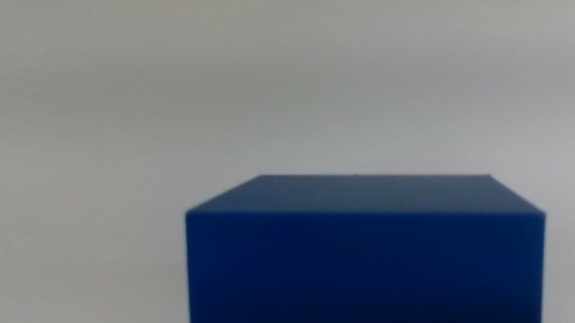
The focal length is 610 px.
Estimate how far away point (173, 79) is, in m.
0.278
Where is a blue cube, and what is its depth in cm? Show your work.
Position in the image: (366, 276)
Edge pixels: (190, 311), (540, 311)
Apparent size = 540 - 190 = 350 px
Actual size ~ 5.2 cm
Depth = focal length * actual size / apparent size = 610 * 5.2 / 350 = 9.1 cm
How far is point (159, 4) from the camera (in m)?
0.279
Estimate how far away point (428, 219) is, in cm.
8.8
